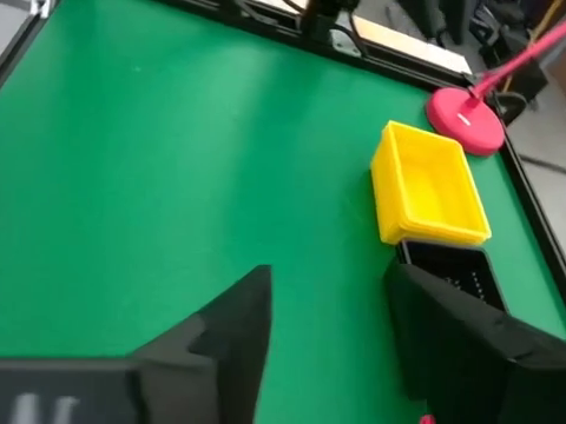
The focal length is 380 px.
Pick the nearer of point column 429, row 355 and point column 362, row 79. Point column 429, row 355
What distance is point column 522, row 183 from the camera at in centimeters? 59 cm
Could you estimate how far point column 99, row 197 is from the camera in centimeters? 37 cm
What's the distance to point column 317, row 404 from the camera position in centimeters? 33 cm
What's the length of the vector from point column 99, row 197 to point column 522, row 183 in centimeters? 60 cm
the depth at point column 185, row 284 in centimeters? 35 cm
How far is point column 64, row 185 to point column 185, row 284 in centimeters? 15 cm
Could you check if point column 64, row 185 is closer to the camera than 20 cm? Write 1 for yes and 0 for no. 0
